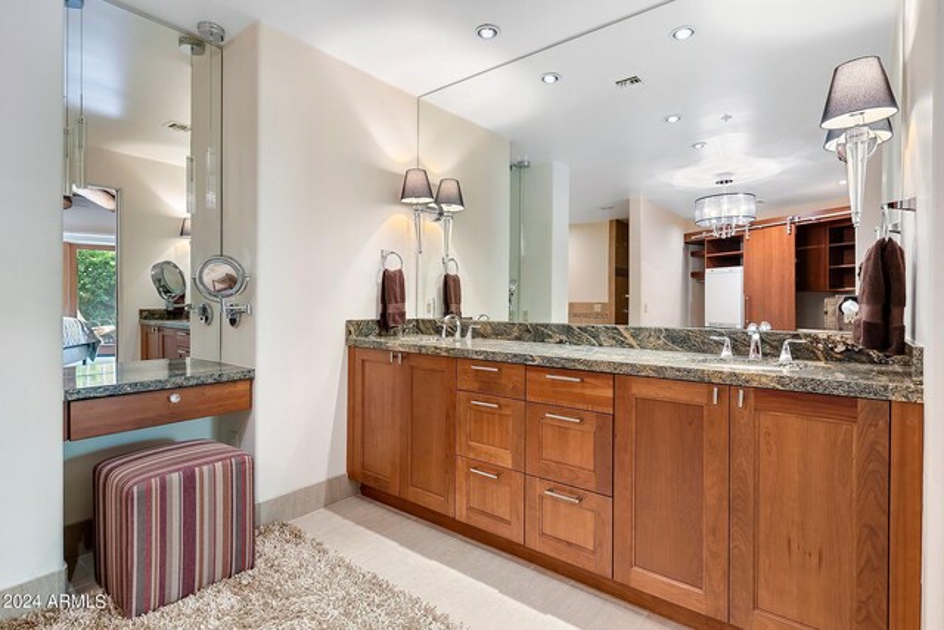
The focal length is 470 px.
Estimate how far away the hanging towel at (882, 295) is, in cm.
146.6
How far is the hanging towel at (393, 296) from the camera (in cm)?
288.7
